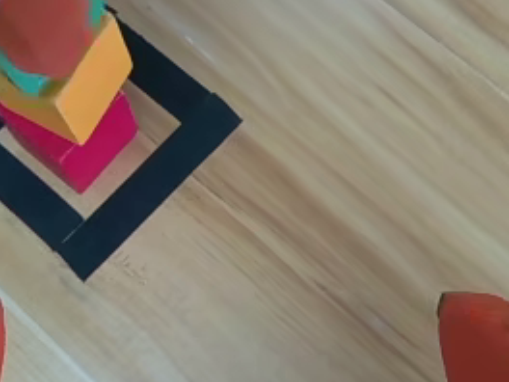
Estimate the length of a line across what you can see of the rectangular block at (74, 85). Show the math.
Physical size ≈ 5.1 cm
Opposite edges: (7, 109), (129, 67)
Size in pixels = sqrt((129 - 7)^2 + (109 - 67)^2) = 129 px
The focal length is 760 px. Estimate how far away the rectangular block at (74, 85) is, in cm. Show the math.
Distance from the camera = focal length * physical size / size in pixels = 760 * 5.1 / 129 = 30.0 cm
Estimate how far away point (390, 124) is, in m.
0.338
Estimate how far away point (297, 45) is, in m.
0.350
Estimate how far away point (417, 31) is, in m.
0.346
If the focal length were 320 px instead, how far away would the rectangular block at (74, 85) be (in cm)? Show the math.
Distance from the camera = focal length * physical size / size in pixels = 320 * 5.1 / 129 = 12.7 cm
